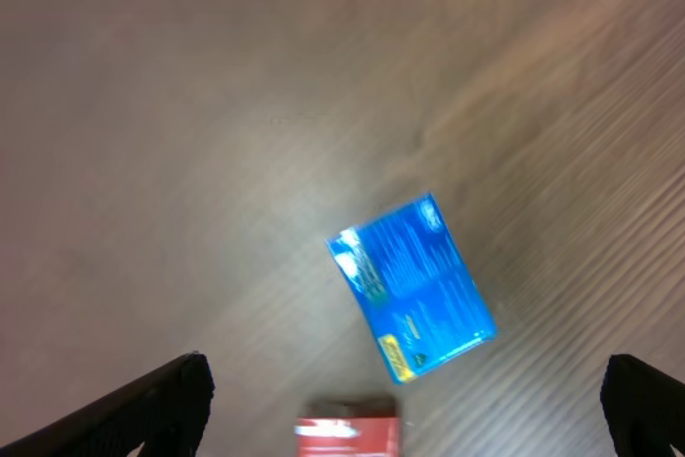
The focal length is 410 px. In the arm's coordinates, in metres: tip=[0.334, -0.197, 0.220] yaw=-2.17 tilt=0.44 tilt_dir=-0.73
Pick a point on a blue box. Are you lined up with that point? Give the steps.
Blue box: at (397, 258)
Where the gripper would land: (385, 279)
Error right in the picture ≈ 0.008 m
Error up in the picture ≈ 0.015 m
Picture right, in the arm's axes = (cos(yaw), sin(yaw)) = (cos(-2.17), sin(-2.17)) = (-0.564, -0.826)
Picture up, in the arm's axes = (-sin(yaw), cos(yaw)) = (0.826, -0.564)
Move = error right * picture right + error up * picture up = 0.008 * (-0.564, -0.826) + 0.015 * (0.826, -0.564) = (0.008, -0.015) m
New position = tip + move = (0.334, -0.197) + (0.008, -0.015) = (0.342, -0.212) m
Length of the move = sqrt(0.008^2 + (-0.015)^2) = 0.017 m
Lined up (within 0.02 m)? 0.017 < 0.02, so yes
